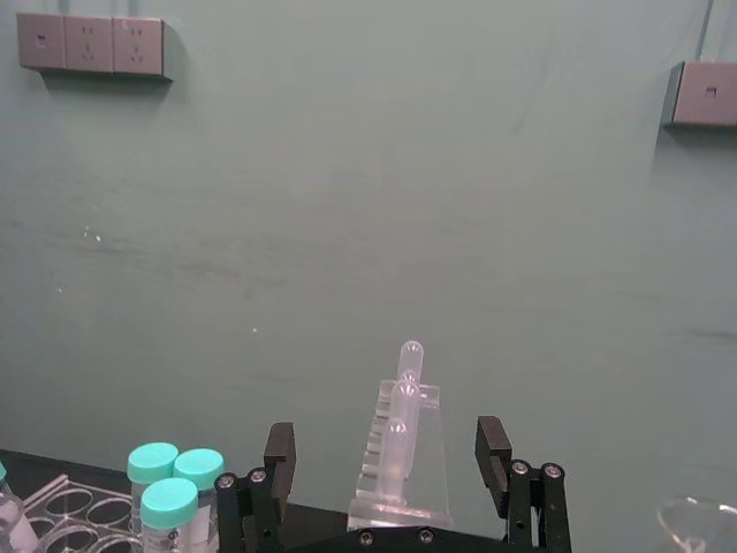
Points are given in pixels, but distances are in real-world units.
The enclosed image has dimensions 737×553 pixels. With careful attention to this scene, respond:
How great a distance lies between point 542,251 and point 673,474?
44.2 centimetres

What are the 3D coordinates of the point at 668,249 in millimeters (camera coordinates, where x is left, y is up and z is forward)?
(-467, 44, 696)

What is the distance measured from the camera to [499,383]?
77.8 cm

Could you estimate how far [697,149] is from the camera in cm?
67.4

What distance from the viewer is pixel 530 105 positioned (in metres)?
0.695

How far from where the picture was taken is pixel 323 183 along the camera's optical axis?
76.2 centimetres

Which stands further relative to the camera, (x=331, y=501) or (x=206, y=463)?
(x=331, y=501)

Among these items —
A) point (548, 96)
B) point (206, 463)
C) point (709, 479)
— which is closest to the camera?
point (206, 463)

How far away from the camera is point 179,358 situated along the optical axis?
0.860 meters

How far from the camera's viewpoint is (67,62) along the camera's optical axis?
2.515ft

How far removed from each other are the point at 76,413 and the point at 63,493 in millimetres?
662

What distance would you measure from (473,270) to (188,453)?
536mm

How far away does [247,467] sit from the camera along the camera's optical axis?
887 millimetres

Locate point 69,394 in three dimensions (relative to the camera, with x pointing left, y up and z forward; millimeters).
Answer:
(597, -235, 903)

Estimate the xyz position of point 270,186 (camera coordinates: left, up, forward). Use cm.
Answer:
(16.6, 15.8, 77.8)

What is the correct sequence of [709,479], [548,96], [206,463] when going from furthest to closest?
1. [709,479]
2. [548,96]
3. [206,463]

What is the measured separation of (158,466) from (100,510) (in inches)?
3.31

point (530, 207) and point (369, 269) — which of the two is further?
point (369, 269)

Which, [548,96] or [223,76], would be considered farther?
[223,76]

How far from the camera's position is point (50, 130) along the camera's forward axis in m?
0.821

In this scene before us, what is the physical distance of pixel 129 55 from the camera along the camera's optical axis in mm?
749

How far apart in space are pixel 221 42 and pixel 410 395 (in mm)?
744

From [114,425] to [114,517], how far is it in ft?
2.146
